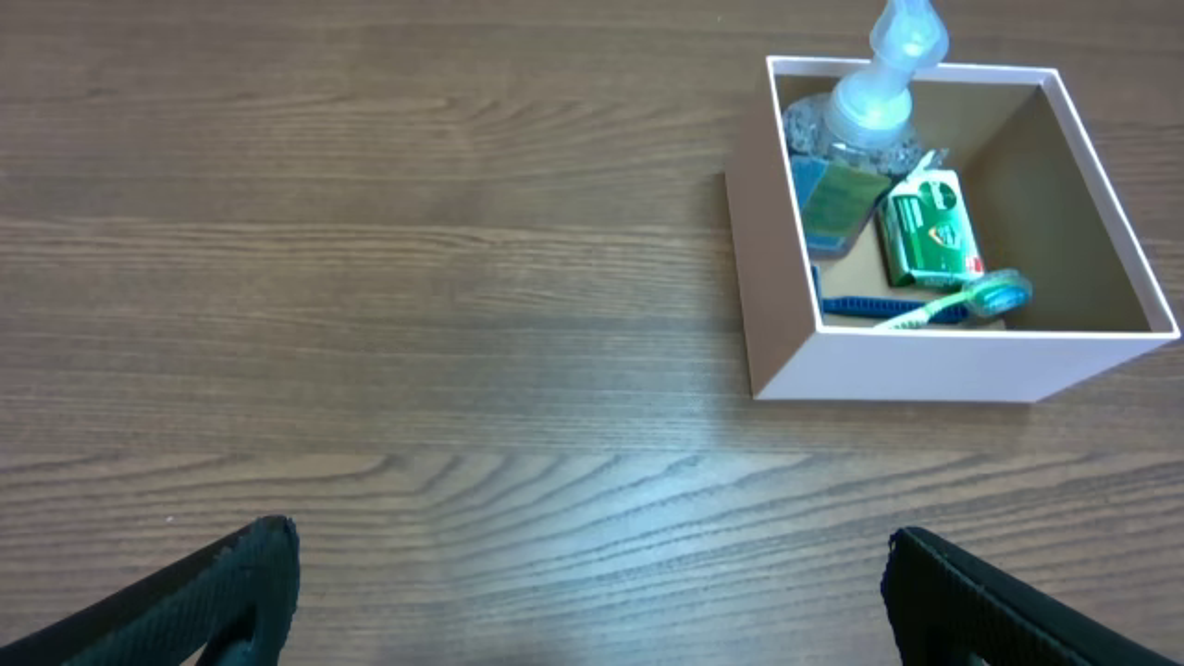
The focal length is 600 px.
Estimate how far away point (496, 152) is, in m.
0.450
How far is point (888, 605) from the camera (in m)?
0.095
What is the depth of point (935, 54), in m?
0.283
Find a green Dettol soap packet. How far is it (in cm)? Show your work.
Location: (927, 234)
Endpoints: (882, 244), (967, 219)
Apparent span = √((967 - 882)² + (244 - 219)²) = 89 px
True span ≈ 6.0 cm
Depth = focal length · true span / apparent span = 600 · 6.0 / 89 = 40.4 cm
